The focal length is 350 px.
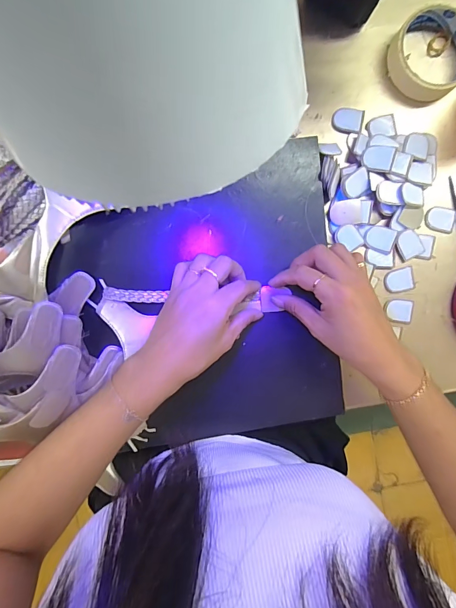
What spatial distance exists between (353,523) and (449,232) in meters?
0.330

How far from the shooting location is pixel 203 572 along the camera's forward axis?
189 millimetres

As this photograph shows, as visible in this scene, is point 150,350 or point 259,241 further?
point 259,241

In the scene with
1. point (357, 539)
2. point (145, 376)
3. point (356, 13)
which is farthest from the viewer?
point (356, 13)

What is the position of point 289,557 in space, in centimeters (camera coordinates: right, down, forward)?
(3.5, 14.3, 19.7)

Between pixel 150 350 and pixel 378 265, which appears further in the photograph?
pixel 378 265

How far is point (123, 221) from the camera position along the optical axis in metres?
0.357

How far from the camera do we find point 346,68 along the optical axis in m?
0.385

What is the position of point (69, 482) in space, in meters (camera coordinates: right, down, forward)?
(-0.132, 0.149, 0.291)

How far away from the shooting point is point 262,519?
217 mm

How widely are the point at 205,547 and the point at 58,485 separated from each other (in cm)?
15.2

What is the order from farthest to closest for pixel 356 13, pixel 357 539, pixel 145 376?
pixel 356 13 > pixel 145 376 > pixel 357 539

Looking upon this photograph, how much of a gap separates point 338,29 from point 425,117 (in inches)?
5.33

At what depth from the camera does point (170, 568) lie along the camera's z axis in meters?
0.184

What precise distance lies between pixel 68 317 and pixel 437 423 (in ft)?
1.158

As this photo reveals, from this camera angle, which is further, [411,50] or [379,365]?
[411,50]

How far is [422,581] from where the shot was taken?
188 millimetres

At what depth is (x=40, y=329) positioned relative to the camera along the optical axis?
325 mm

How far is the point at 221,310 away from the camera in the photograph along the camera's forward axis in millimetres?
298

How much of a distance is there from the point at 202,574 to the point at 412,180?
396mm

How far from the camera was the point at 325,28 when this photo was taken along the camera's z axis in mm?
374

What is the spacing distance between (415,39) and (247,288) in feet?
1.115

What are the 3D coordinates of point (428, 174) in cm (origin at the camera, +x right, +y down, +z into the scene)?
(21.7, -14.0, 37.7)
